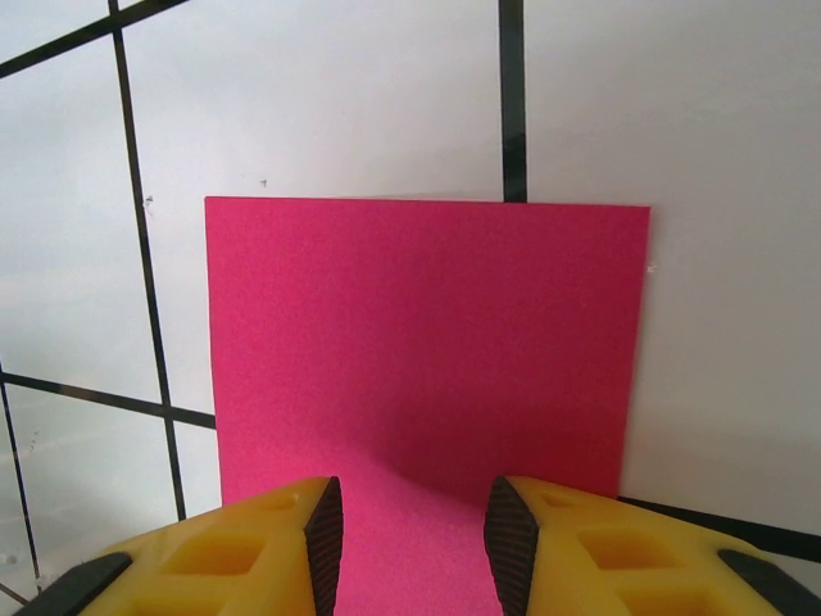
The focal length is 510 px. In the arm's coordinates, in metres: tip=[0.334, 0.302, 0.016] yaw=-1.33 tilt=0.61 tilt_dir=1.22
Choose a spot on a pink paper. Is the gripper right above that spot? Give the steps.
Pink paper: pixel (417, 352)
Spot straight below the gripper: (434, 488)
Gap right in the image ≈ -0.003 m
Gap up in the image ≈ 0.027 m
Image right, in the arm's axes = (cos(yaw), sin(yaw)) = (cos(-1.33), sin(-1.33)) = (0.238, -0.971)
Image up, in the arm's axes = (-sin(yaw), cos(yaw)) = (0.971, 0.238)
Move = gap right · image right + gap up · image up = -0.003 · (0.238, -0.971) + 0.027 · (0.971, 0.238) = (0.026, 0.009) m
New position = tip + move = (0.334, 0.302) + (0.026, 0.009) = (0.360, 0.311) m
Distance to move = √(0.026² + 0.009²) = 0.028 m
Lined up (within 0.02 m)? 0.028 ≥ 0.02, so no
